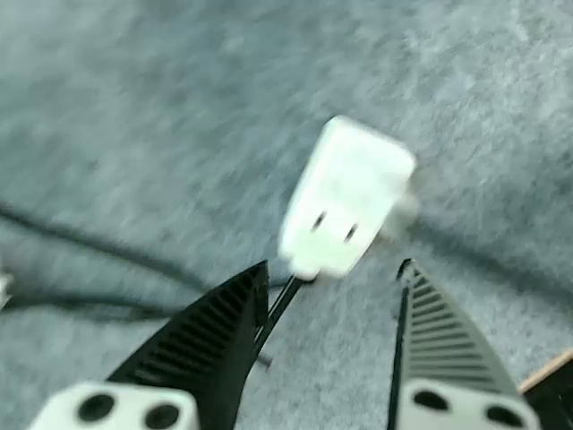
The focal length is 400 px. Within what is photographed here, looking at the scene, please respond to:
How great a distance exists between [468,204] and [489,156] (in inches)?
0.76

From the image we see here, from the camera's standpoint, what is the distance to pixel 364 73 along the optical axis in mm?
133

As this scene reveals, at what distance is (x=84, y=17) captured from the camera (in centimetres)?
12.8

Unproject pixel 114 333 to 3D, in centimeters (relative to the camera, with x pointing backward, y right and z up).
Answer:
(-18.5, -7.8, -5.4)

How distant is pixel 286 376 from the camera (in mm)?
195

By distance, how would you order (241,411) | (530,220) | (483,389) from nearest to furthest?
(483,389) → (530,220) → (241,411)

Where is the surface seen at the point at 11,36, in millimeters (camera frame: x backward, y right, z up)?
(-131, -90, 58)

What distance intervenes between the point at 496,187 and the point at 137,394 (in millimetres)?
136

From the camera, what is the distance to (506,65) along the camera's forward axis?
0.132 meters

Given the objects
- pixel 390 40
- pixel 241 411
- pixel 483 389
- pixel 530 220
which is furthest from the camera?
pixel 241 411

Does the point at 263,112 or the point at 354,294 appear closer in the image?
the point at 263,112

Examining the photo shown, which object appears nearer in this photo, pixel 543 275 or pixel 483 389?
pixel 483 389

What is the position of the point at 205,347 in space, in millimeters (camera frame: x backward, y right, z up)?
(-94, -19, -31)

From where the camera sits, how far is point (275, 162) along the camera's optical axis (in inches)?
5.80

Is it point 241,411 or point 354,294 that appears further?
point 241,411

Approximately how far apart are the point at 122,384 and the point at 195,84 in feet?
0.315

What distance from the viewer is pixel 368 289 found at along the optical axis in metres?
0.171

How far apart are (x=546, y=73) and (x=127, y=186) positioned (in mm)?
151

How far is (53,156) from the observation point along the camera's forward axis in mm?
148

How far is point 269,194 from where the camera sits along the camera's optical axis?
153 mm

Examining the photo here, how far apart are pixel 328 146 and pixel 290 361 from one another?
0.110m

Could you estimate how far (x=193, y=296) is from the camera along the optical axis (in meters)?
0.175

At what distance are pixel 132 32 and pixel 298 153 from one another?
2.62 inches
